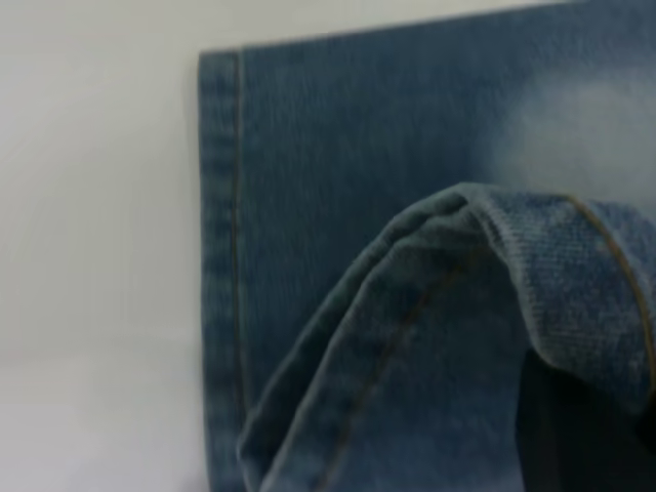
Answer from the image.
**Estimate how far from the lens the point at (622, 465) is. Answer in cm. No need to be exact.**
9 cm

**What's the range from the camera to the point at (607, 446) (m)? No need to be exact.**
0.09 m

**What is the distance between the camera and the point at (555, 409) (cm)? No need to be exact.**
10 cm

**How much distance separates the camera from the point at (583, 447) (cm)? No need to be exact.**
9 cm

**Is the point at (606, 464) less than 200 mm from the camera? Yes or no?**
Yes

